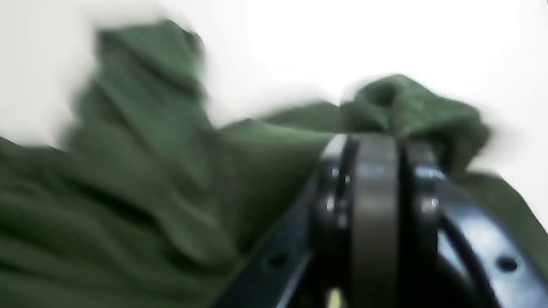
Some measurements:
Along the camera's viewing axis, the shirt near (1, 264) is 33.2cm out.
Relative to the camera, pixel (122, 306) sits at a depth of 30.4cm.
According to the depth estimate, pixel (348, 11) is 45.1cm from the camera.
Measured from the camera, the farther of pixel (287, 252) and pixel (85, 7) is pixel (85, 7).
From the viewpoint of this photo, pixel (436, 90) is 41.4cm away.
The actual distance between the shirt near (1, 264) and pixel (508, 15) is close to 41.9cm.
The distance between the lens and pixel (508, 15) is 46.2cm.
